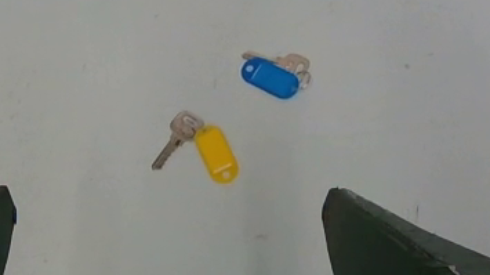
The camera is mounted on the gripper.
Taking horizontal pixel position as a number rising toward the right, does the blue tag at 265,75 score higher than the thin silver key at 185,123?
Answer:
Yes
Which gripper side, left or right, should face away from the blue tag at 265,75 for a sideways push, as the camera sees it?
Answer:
Left
